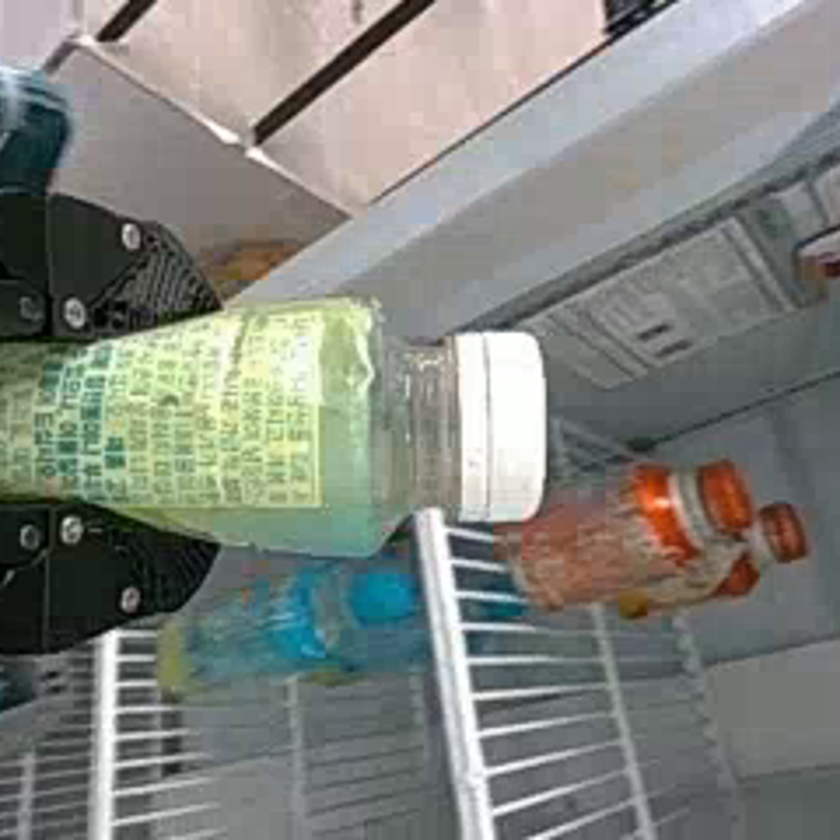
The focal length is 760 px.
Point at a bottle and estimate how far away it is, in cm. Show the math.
Pixel: (253, 425)
Edges: (187, 323), (187, 533)
Apparent span = 533 − 323 = 210 px
Physical span ≈ 4.0 cm
Depth = focal length × physical span ÷ apparent span = 760 × 4.0 ÷ 210 = 14.5 cm
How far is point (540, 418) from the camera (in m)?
0.150
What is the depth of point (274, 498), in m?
0.139
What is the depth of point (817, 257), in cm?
42.7
